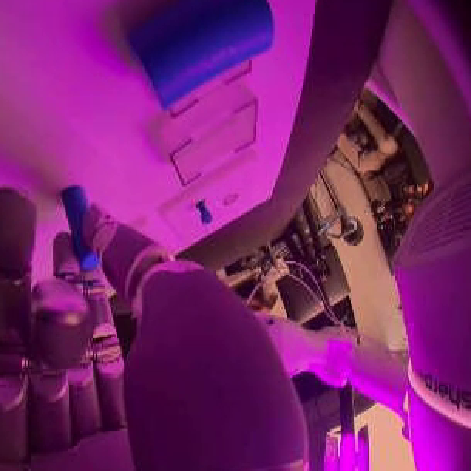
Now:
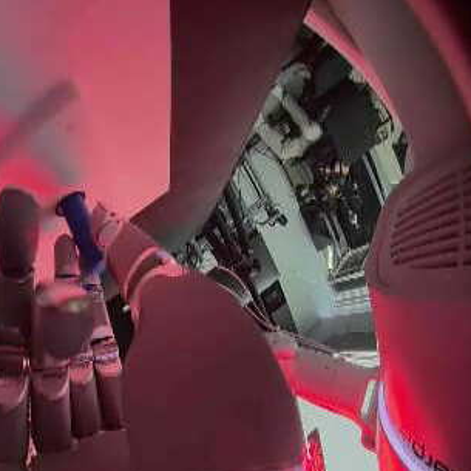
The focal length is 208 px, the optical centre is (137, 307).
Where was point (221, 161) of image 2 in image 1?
[304, 180]
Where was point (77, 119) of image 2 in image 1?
[248, 160]
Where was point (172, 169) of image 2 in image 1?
[275, 185]
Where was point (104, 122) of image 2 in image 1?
[255, 162]
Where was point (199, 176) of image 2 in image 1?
[289, 190]
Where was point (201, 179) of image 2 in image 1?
[289, 192]
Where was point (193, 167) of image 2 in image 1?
[286, 184]
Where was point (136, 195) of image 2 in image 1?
[253, 198]
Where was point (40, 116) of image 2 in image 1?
[239, 158]
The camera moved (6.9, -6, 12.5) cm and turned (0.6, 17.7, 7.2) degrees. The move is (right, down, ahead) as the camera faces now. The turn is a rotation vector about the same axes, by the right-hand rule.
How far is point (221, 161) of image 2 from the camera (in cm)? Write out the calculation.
In image 1: (304, 180)
Lens distortion: too large to triangulate
Estimated depth: about 23.2 cm
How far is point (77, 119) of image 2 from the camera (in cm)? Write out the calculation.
In image 1: (248, 160)
Lens distortion: too large to triangulate
Estimated depth: about 8.2 cm
